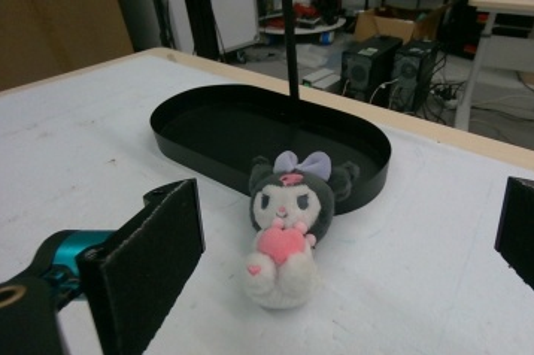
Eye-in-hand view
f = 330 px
Operator: depth from camera for the small plush toy
Robot: The small plush toy lies at roughly 9.2 inches from the camera.
Operator: Grasp planning: width of the pink heart at column 281, row 242?
Robot: In reality, the pink heart at column 281, row 242 is 1.1 inches wide.
Operator: What's the depth to the pink heart at column 281, row 242?
Robot: Seen from the camera, the pink heart at column 281, row 242 lies at a depth of 8.1 inches.
